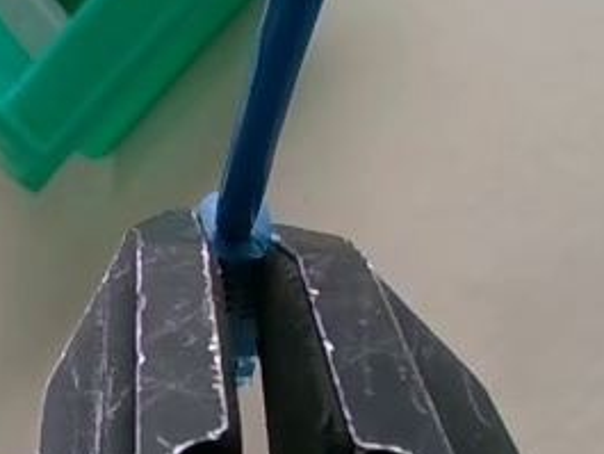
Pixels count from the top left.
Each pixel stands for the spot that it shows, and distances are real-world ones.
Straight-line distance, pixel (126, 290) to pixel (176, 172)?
8.0 in

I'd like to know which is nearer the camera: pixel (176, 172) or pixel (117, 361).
pixel (117, 361)

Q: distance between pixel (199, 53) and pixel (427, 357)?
9.4 in

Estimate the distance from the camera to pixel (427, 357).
3.0 in

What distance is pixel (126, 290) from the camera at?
3.1 in

